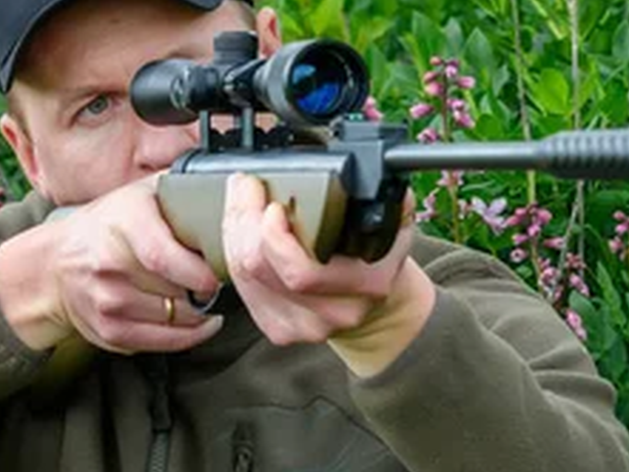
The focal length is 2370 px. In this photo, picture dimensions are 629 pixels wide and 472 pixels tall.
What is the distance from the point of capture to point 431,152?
93.7 inches

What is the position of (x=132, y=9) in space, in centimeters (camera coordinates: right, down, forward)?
(-25, -32, 332)

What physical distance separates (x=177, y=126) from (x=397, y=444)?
0.62 m

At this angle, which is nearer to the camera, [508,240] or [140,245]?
[140,245]

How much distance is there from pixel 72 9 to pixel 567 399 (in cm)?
89

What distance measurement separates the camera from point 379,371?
270 cm

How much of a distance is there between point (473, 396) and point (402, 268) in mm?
176

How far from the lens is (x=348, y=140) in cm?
253

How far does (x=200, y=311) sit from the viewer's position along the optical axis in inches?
115

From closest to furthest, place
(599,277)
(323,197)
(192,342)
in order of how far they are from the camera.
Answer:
(323,197)
(192,342)
(599,277)

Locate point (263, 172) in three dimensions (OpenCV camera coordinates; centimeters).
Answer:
(-6, -7, 265)

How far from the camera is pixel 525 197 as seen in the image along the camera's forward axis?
416 cm

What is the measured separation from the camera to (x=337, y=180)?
249 centimetres

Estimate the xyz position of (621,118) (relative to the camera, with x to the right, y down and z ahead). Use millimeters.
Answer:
(529, -203, 4071)

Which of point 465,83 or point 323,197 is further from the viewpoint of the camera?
point 465,83

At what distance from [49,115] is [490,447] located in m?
0.94

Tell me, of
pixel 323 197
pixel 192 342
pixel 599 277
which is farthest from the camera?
pixel 599 277

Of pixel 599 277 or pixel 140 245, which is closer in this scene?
pixel 140 245

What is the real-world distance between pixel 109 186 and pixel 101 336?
0.36m

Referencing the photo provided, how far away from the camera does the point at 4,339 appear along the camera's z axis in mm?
3102

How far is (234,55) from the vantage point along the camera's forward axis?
2.91 metres

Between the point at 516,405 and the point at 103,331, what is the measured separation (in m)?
0.55

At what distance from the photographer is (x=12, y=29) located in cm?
334
